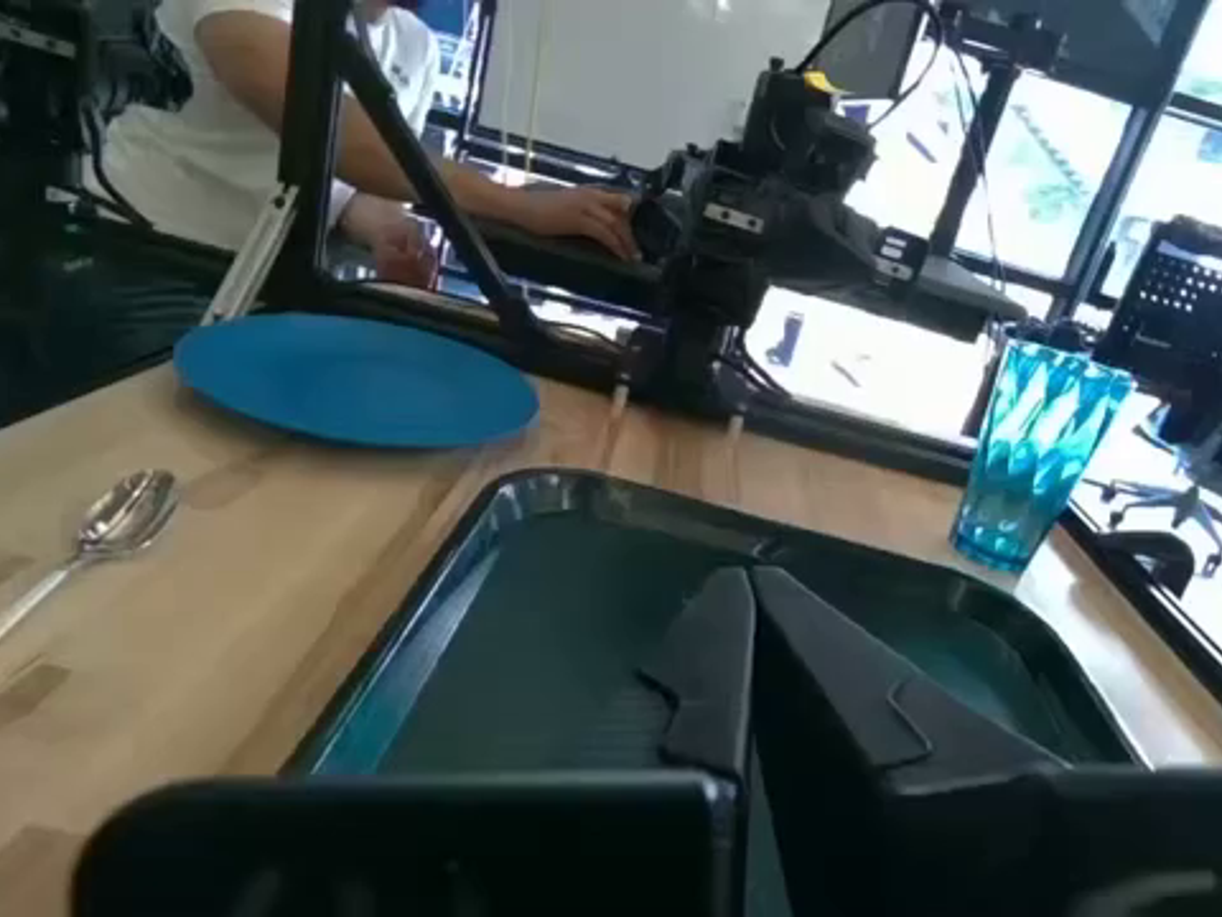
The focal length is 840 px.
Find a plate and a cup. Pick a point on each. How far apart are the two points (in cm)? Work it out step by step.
Plate: at (347, 380), depth ≈ 59.9 cm
Cup: at (1060, 393), depth ≈ 57.7 cm
Gap in the image plane ≈ 50.4 cm
Depth gap = 59.9 - 57.7 = 2.2 cm
Distance = √(gap in the image plane² + depth gap²) = √(50.4² + 2.2²) = 50.4 cm
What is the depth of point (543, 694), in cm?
35.6
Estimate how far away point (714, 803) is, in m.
0.036
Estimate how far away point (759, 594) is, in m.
0.096
